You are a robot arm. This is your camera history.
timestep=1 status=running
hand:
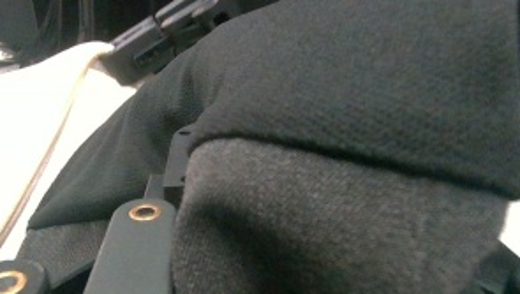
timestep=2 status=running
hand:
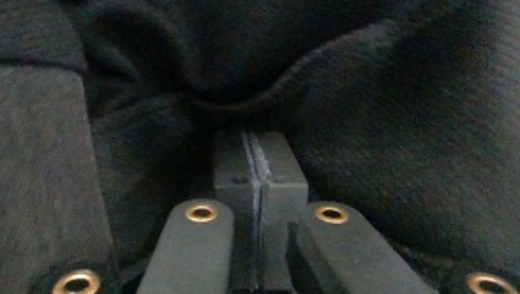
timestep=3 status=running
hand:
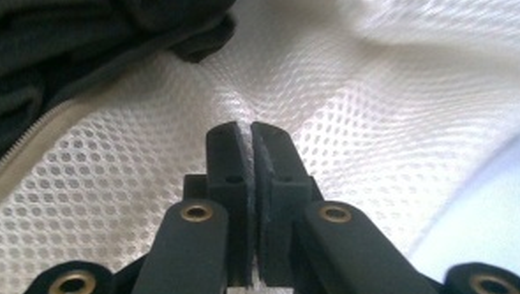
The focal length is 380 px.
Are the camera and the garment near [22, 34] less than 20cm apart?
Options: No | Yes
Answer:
Yes
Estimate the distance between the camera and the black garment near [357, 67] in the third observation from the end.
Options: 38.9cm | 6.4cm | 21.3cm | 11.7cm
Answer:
6.4cm
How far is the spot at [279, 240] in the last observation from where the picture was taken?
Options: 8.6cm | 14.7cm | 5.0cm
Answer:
8.6cm
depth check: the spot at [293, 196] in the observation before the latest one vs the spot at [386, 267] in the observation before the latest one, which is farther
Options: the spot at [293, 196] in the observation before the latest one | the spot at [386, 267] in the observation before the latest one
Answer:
the spot at [293, 196] in the observation before the latest one
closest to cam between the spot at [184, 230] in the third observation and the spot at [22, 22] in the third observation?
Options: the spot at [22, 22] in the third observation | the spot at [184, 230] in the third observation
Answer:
the spot at [184, 230] in the third observation
